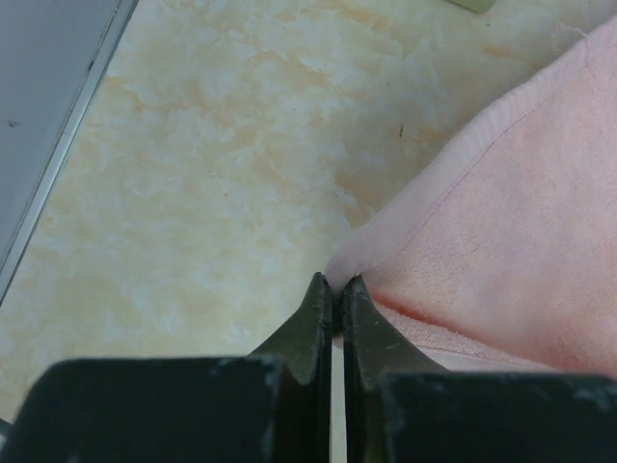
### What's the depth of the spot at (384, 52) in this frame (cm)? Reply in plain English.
The spot at (384, 52) appears at a camera distance of 28.1 centimeters.

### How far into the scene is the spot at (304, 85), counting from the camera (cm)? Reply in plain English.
In this image, the depth of the spot at (304, 85) is roughly 29.0 centimeters.

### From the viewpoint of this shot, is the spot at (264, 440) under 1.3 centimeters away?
no

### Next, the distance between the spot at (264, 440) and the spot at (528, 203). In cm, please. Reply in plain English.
The spot at (528, 203) lies at a distance from the spot at (264, 440) of about 26.0 centimeters.

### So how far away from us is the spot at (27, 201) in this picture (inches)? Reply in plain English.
Relative to the camera, the spot at (27, 201) sits at a depth of 13.9 inches.

